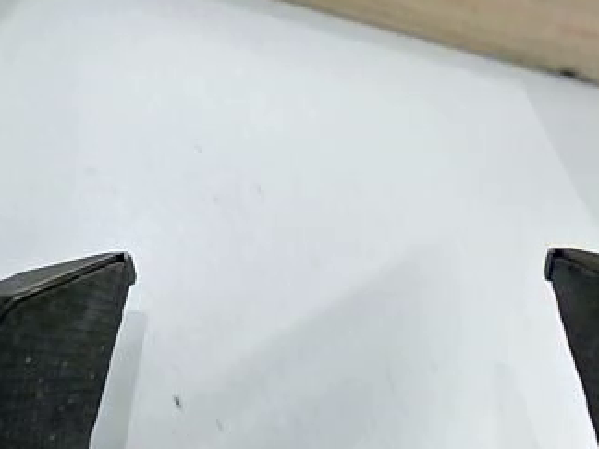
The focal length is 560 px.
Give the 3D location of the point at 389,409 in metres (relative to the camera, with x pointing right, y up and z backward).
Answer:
(0.018, -0.036, -0.109)

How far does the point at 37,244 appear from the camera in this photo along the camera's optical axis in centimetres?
11.3

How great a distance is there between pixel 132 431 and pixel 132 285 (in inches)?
1.06

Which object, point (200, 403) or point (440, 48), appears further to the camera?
point (440, 48)

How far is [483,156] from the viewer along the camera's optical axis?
0.441 ft

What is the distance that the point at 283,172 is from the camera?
12.6 cm

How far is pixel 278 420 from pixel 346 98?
7.5 centimetres

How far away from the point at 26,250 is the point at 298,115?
6.3 cm

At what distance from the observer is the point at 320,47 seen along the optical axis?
14.1 cm

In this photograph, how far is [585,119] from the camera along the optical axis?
0.144 metres

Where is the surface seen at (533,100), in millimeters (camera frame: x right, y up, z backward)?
(62, 33, -144)

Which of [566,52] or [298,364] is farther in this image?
[566,52]

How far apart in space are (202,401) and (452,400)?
4.9cm

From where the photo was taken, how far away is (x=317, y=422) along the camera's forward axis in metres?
0.106

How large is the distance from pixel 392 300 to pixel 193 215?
46 mm

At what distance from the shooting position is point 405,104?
0.451 feet

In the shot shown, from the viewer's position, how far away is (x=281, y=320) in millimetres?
113

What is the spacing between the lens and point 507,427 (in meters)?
0.110

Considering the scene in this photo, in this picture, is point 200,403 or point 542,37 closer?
point 200,403

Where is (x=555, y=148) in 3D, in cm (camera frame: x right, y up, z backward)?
(6.5, 1.9, -13.9)

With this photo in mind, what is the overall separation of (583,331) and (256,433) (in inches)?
2.36
